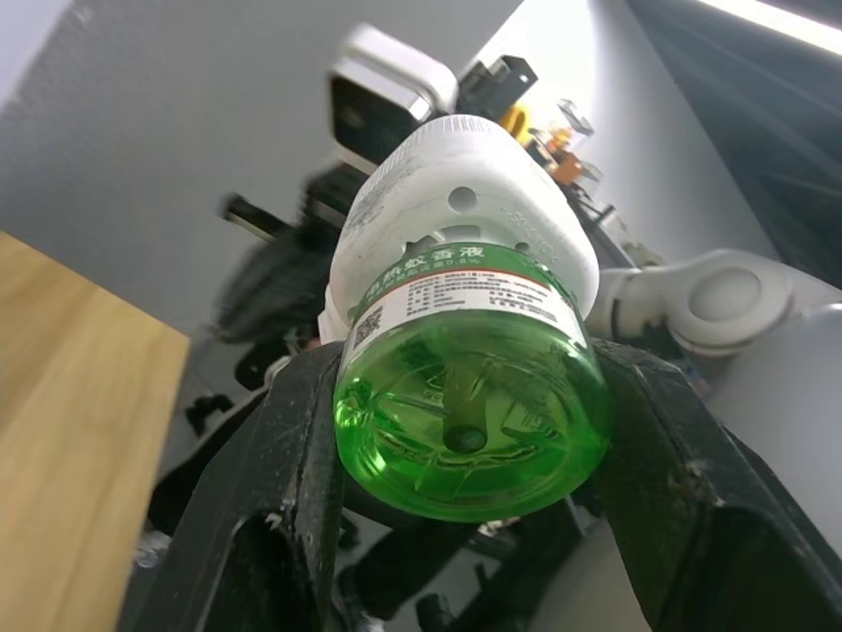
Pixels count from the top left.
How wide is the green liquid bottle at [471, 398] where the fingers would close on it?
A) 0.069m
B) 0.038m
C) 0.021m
B

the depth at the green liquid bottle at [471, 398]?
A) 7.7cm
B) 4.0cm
A

